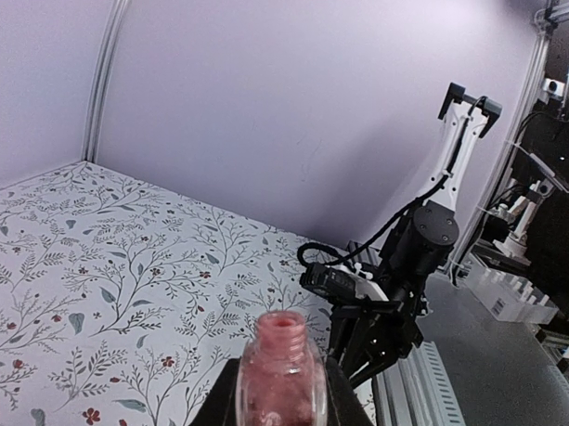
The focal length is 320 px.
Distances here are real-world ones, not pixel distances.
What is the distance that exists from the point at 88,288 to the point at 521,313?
88.5 cm

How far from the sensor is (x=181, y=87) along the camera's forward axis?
2.206 feet

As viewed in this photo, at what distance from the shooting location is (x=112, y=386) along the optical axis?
9.37 inches

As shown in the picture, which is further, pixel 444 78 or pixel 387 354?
pixel 444 78

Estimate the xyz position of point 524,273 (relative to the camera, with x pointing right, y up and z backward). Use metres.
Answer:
(1.014, -0.255, -1.054)

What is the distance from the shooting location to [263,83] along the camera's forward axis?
0.655 m

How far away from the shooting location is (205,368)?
30.3 centimetres

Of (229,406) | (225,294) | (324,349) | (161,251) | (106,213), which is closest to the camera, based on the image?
(229,406)

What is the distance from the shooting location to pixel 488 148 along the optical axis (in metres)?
0.654

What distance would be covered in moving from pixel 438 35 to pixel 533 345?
742mm

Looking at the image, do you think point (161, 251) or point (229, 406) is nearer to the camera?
point (229, 406)

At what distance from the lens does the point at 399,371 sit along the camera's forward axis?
0.380m

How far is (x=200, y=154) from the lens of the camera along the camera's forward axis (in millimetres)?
718

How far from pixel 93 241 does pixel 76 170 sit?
12.60 inches

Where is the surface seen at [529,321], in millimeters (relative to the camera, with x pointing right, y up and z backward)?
(640, -283, -622)

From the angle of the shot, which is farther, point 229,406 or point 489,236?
point 489,236

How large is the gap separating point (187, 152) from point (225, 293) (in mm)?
410

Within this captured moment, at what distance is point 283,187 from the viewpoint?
2.384ft

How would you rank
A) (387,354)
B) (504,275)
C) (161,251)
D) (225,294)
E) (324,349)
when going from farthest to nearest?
(504,275), (161,251), (225,294), (324,349), (387,354)

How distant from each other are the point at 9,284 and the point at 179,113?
20.91 inches

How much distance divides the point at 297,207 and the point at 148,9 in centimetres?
61.8

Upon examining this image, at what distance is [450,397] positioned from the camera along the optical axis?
34.7cm

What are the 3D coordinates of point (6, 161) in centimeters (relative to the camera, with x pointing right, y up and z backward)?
(-55.8, 10.4, -45.7)
